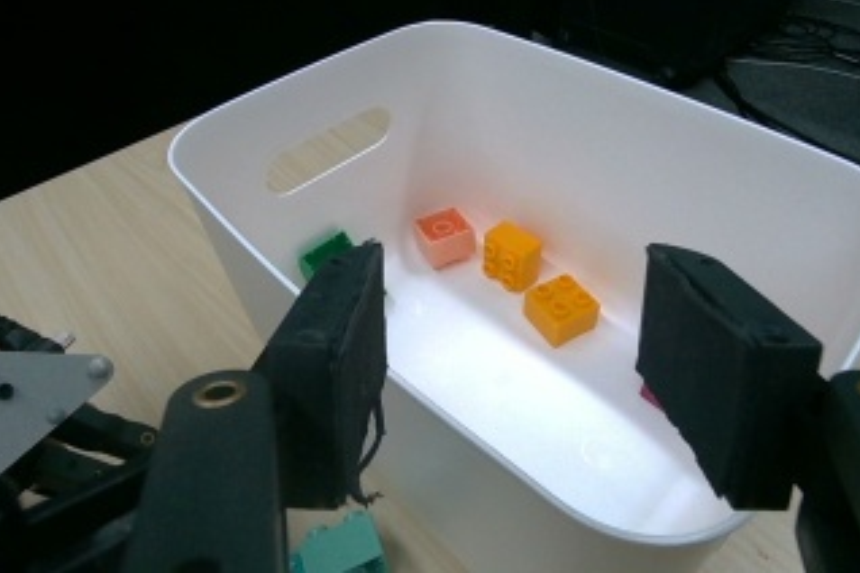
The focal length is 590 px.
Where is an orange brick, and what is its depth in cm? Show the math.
Pixel: (563, 309)
Edges: (538, 287), (582, 331)
Apparent size = sqrt((582 - 538)^2 + (331 - 287)^2) = 62 px
Real size: about 3.5 cm
Depth = focal length * real size / apparent size = 590 * 3.5 / 62 = 33.3 cm
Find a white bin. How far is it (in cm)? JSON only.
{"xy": [674, 160], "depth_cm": 27.8}
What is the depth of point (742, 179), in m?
0.257
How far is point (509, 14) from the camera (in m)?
1.633
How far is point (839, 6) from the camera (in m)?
2.068
